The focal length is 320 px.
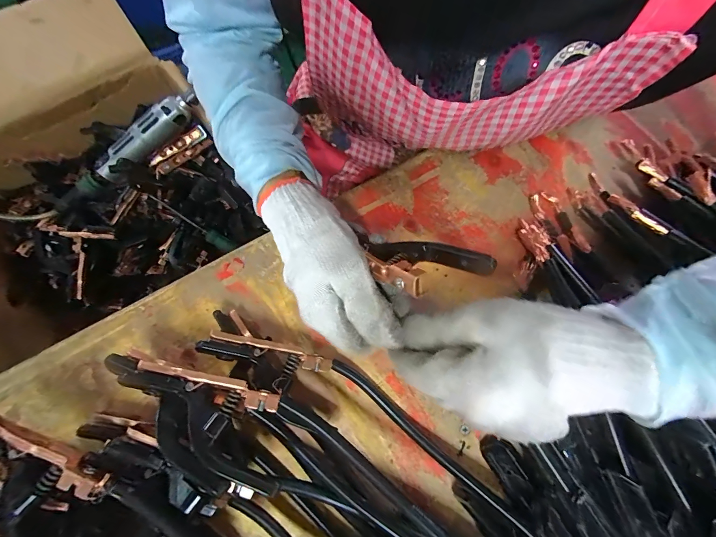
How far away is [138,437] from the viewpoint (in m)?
0.213

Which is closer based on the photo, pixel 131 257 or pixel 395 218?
pixel 395 218

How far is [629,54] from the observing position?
0.182 m

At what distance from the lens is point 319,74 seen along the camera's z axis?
0.849ft

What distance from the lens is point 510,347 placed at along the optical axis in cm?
16.4

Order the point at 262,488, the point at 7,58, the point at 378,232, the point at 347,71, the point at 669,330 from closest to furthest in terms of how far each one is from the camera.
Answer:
the point at 669,330, the point at 262,488, the point at 347,71, the point at 378,232, the point at 7,58

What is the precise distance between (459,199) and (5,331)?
59.0cm

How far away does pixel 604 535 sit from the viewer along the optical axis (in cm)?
19.2

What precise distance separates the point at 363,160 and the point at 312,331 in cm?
22.2

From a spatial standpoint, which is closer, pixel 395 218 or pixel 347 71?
pixel 347 71

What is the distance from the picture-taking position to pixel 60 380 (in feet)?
0.876

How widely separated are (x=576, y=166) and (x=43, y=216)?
0.694 meters

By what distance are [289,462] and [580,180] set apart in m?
0.375

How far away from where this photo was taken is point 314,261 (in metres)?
0.196

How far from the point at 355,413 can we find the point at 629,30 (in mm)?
304

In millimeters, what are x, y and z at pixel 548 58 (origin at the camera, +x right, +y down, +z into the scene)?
(118, -130, 196)

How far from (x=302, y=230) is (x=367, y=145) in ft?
0.699

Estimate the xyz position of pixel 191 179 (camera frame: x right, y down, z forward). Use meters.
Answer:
(-0.268, -0.144, 0.510)

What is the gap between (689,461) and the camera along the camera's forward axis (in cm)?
19.0

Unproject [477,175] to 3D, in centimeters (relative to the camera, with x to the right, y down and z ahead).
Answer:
(11.9, -9.3, 31.5)

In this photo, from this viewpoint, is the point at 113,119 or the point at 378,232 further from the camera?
the point at 113,119

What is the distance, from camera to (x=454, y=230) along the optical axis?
30.3 centimetres

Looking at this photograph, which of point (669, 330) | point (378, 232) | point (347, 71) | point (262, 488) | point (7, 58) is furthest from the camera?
point (7, 58)
